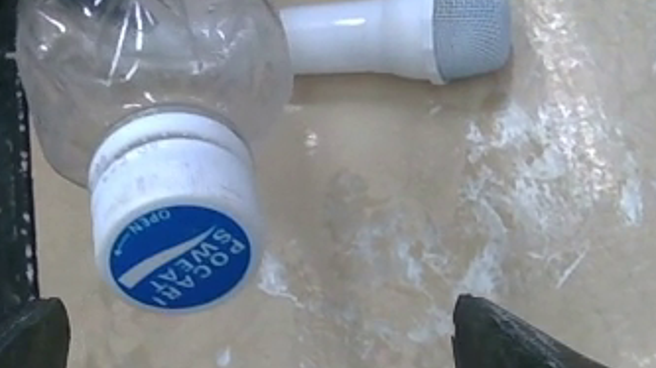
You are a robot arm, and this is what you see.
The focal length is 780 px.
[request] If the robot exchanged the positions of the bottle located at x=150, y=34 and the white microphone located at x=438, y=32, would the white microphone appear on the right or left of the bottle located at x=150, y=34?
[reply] left
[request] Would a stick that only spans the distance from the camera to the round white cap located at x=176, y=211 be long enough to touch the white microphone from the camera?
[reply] no
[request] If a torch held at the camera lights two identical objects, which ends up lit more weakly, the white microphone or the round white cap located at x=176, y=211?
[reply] the white microphone
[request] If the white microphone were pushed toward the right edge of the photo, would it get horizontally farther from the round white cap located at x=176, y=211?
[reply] yes
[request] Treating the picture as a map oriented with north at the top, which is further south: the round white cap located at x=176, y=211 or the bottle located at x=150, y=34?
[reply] the round white cap
